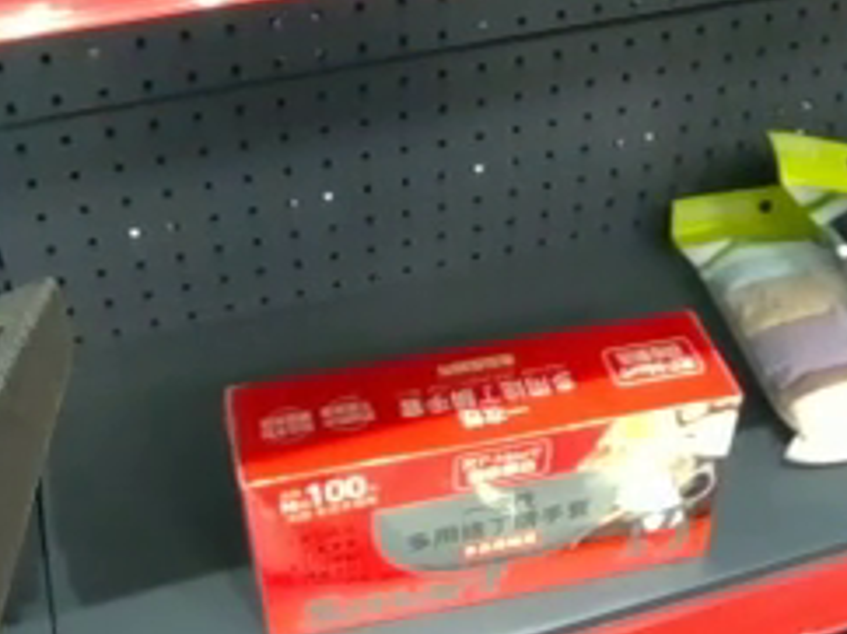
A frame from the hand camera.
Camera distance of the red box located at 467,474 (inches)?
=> 20.8 in
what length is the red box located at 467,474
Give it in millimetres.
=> 231 mm
